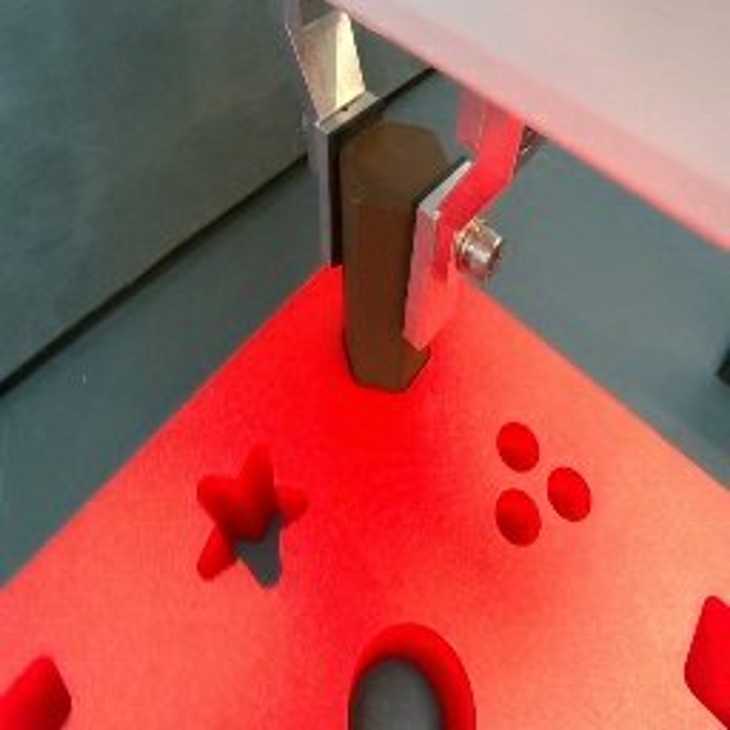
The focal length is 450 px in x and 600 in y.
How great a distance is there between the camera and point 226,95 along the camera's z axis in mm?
275

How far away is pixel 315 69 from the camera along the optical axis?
4.77 inches

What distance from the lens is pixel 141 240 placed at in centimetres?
25.6

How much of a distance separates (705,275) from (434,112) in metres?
0.20

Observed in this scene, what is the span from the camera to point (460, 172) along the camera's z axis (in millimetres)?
119

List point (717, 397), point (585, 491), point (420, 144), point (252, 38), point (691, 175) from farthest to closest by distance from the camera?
point (252, 38), point (717, 397), point (585, 491), point (420, 144), point (691, 175)

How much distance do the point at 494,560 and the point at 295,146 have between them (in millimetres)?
243

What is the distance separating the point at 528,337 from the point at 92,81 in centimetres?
24.2

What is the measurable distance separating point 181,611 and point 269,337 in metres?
0.08

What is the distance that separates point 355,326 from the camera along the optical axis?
0.15 m

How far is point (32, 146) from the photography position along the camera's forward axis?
0.22 m

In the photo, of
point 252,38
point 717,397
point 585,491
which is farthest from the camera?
point 252,38

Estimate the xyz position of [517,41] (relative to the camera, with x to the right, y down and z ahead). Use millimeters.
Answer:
(24, -37, 67)

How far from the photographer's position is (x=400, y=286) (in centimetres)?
13.3

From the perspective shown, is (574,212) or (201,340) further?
(574,212)

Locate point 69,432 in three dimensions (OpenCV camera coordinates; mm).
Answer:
(-144, 24, 222)

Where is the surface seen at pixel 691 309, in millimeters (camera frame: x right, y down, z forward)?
(197, -26, 259)

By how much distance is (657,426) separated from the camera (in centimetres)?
22.6

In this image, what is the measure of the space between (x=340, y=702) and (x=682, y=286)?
0.27m

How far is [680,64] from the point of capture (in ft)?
0.19

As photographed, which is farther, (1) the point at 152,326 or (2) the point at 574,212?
(2) the point at 574,212

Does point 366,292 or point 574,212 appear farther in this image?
point 574,212

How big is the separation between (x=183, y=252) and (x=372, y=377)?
0.17 meters
